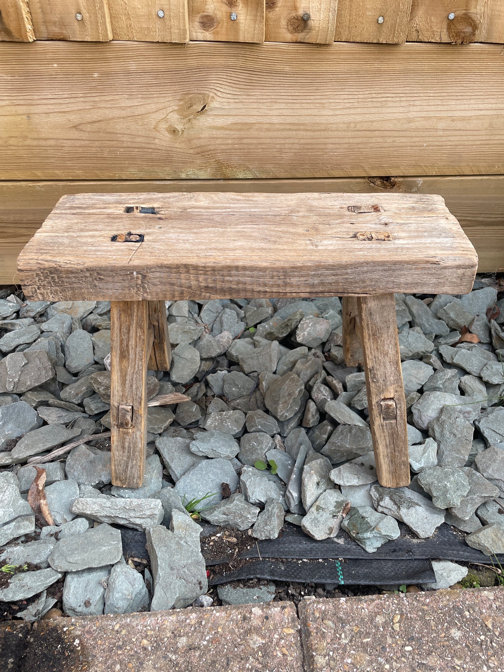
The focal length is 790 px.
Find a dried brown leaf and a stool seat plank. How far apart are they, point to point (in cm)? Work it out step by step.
Dried brown leaf: pixel (39, 499), depth ≈ 97.3 cm
Stool seat plank: pixel (247, 246), depth ≈ 85.0 cm
Offset in the image plane ≈ 39.2 cm
Depth offset = 97.3 - 85.0 = 12.3 cm
Straight-line distance = √(offset in the image plane² + depth offset²) = √(39.2² + 12.3²) = 41.1 cm
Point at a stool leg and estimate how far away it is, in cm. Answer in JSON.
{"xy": [385, 389], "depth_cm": 93.3}
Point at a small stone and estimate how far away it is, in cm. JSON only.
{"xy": [177, 564], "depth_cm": 89.4}
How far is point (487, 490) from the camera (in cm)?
97.5
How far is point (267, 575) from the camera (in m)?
0.907
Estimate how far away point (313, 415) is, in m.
1.080
